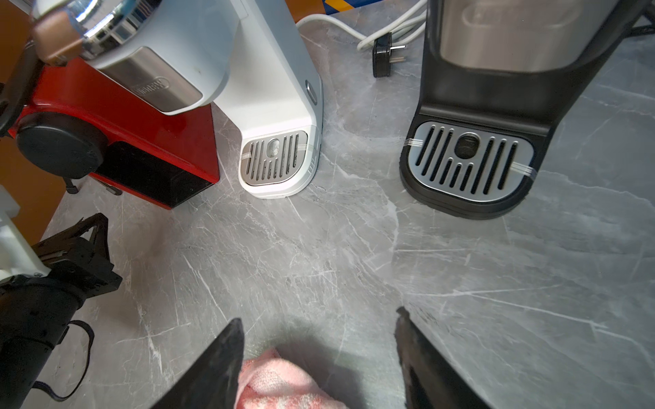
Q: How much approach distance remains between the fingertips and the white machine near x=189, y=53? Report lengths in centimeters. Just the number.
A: 12.0
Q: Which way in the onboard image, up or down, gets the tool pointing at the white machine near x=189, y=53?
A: up
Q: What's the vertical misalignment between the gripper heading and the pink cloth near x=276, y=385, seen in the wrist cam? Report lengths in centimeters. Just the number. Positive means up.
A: -14.0
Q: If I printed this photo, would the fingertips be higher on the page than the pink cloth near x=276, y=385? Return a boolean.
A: true
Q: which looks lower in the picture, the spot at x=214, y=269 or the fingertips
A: the fingertips
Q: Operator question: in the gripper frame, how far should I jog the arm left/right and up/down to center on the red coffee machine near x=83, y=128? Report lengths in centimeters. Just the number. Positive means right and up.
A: -23.6, 4.5
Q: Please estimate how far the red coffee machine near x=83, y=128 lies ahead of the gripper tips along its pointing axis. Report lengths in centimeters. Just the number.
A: 16.7
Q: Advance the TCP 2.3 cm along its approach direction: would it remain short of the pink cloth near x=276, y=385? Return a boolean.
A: true
